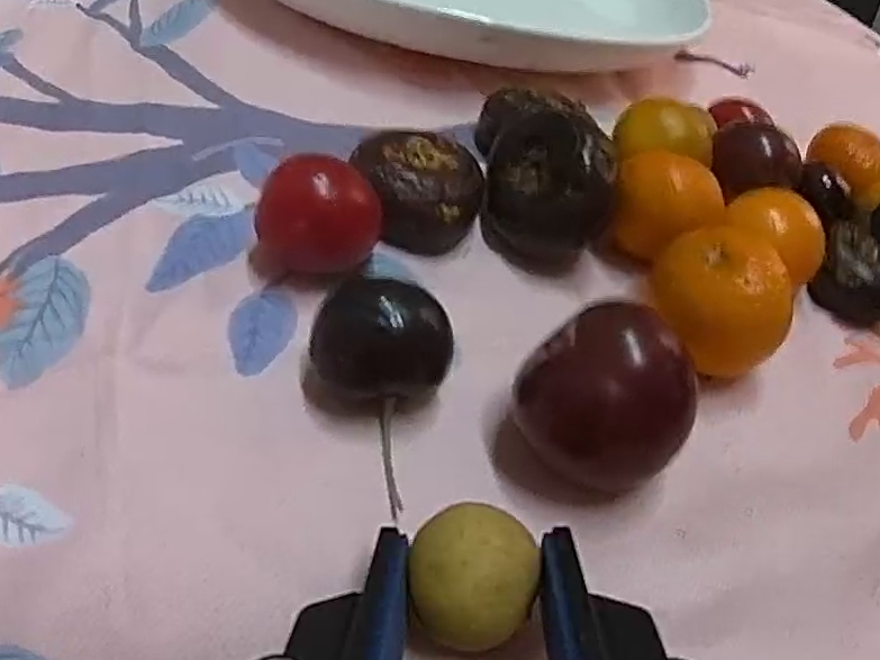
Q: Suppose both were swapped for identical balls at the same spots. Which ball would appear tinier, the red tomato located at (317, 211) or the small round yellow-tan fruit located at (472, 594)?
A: the red tomato
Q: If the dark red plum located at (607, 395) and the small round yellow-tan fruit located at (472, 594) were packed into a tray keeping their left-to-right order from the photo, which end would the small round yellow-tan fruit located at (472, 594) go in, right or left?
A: left
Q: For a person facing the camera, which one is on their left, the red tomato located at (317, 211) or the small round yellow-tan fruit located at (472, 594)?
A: the small round yellow-tan fruit
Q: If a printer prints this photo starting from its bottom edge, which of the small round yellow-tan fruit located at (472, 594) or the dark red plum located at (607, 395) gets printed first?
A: the small round yellow-tan fruit
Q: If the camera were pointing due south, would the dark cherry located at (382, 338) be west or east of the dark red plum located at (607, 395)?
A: east
